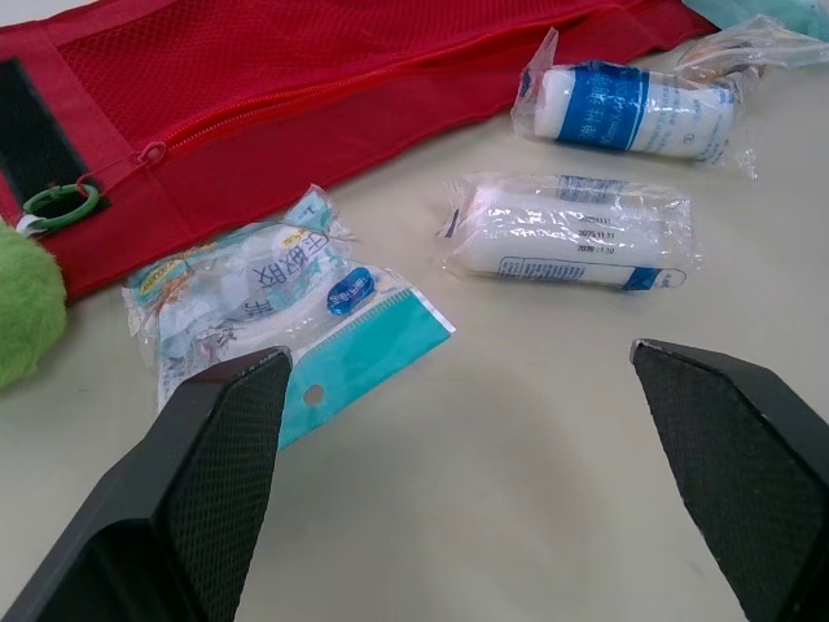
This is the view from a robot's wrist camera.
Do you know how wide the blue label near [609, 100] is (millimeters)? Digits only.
31

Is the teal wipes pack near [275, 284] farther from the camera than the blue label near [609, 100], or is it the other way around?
blue label

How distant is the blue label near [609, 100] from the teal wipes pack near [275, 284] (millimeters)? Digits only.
158

